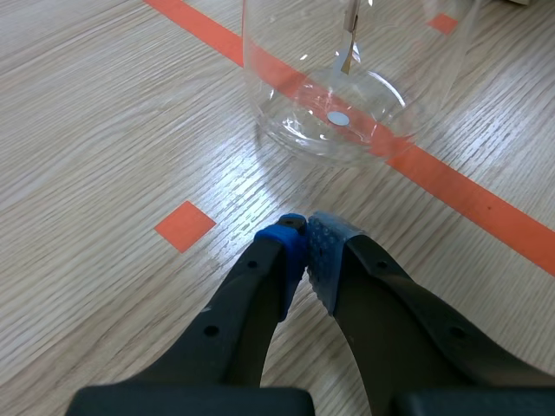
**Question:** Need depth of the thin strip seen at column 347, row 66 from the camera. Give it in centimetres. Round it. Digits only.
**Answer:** 20

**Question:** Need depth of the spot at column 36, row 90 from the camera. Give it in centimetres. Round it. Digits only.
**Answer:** 20

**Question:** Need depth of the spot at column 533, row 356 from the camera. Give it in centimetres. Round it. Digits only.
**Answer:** 12

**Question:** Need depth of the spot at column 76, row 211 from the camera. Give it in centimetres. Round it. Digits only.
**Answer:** 16

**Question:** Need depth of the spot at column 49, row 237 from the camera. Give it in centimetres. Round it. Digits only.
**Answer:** 15

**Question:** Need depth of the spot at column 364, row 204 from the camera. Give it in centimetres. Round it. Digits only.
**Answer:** 15

